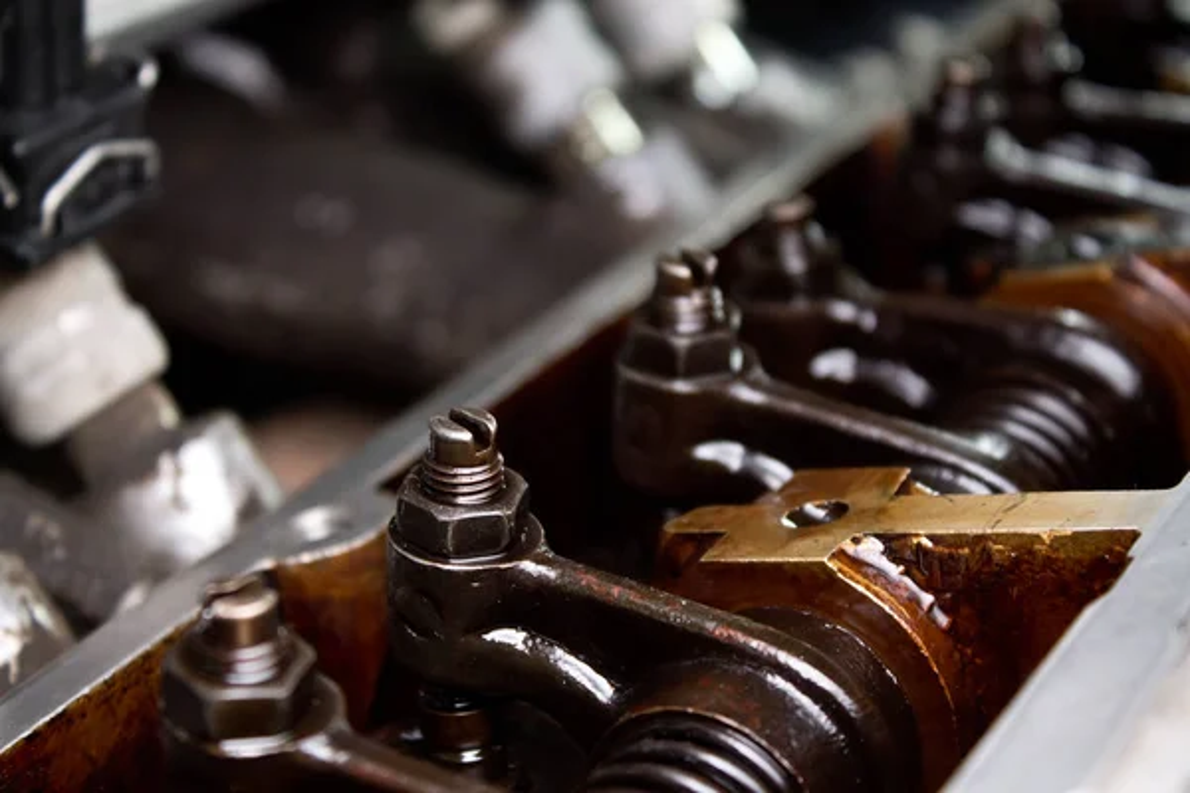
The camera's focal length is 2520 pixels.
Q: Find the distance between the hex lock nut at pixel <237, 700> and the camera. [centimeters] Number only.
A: 24.7
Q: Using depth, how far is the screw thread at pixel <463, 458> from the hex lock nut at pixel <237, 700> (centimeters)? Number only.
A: 3.6
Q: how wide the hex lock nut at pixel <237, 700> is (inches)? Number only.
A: 0.6
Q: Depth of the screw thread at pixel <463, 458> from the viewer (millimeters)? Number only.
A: 265
